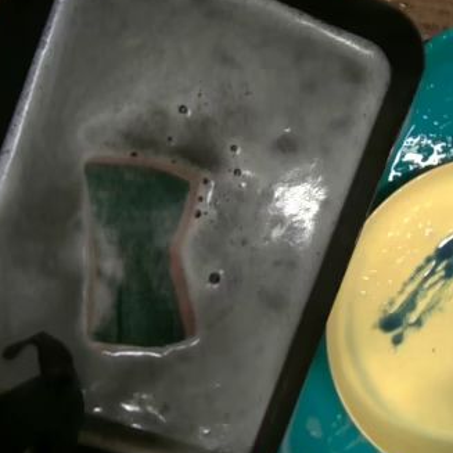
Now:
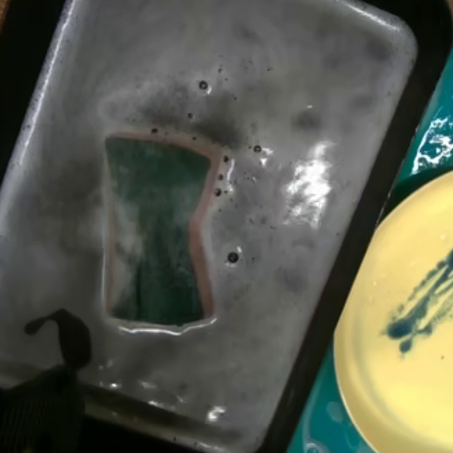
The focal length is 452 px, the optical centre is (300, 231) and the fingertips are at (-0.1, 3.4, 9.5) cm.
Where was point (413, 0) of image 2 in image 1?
[385, 26]
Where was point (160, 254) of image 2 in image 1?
[140, 277]
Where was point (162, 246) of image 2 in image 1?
[143, 269]
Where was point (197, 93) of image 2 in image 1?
[177, 117]
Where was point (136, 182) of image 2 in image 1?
[116, 206]
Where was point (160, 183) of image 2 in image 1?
[139, 207]
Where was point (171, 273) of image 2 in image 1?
[152, 296]
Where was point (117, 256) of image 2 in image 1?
[97, 280]
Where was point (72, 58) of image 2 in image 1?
[51, 84]
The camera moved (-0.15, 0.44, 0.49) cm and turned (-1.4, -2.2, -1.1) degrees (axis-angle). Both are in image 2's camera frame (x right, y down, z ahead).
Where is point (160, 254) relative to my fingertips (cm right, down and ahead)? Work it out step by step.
Match in image 1: (140, 277)
Lens distortion: small
Corrected for the turn = (140, 277) rotated by (1.4, 2.2, 1.1) degrees = (159, 262)
Shift in y = 262 - 254 = 8 px, too small to triangulate
Depth by eye: about 22.4 cm
Right of the camera = (x - centre x) * depth / focal length = (160 - 300) * 22.4 / 452 = -6.9 cm
Down from the camera = (y - centre y) * depth / focal length = (254 - 231) * 22.4 / 452 = 1.1 cm
Offset = (right, down, depth) - fingertips = (-6.9, 1.1, 22.4) - (-0.1, 3.4, 9.5) = (-6.8, -2.3, 12.9) cm
Would closing now pinch that exact spot? no
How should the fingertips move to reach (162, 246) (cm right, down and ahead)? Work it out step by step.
Match in image 1: (143, 269)
Lens distortion: small
Corrected for the turn = (143, 269) rotated by (1.4, 2.2, 1.1) degrees = (162, 255)
Shift in y = 255 - 246 = 9 px, too small to triangulate
Depth by eye: about 22.4 cm
Right of the camera = (x - centre x) * depth / focal length = (162 - 300) * 22.4 / 452 = -6.8 cm
Down from the camera = (y - centre y) * depth / focal length = (246 - 231) * 22.4 / 452 = 0.7 cm
Offset = (right, down, depth) - fingertips = (-6.8, 0.7, 22.4) - (-0.1, 3.4, 9.5) = (-6.7, -2.7, 12.9) cm
Would closing now pinch that exact spot? no
